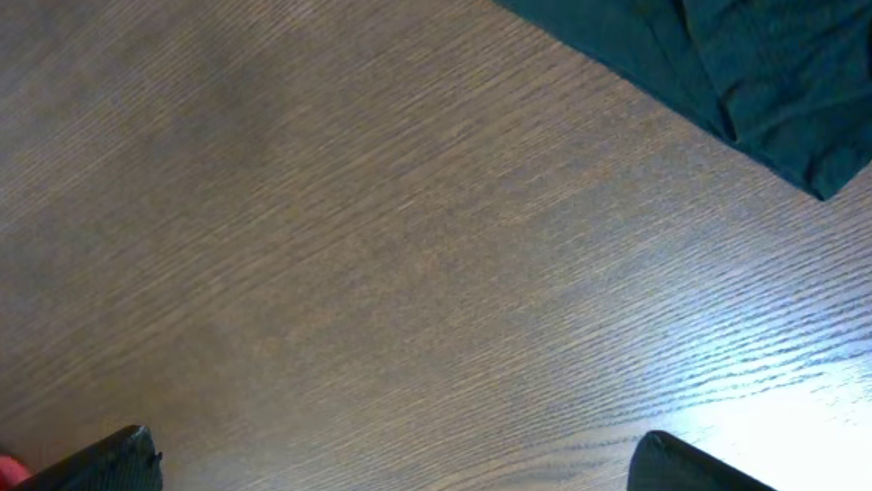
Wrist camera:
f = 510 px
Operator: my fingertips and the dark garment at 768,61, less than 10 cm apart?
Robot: No
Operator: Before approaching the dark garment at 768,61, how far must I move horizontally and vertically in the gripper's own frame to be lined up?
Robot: Right by 16.5 cm, then up by 6.2 cm
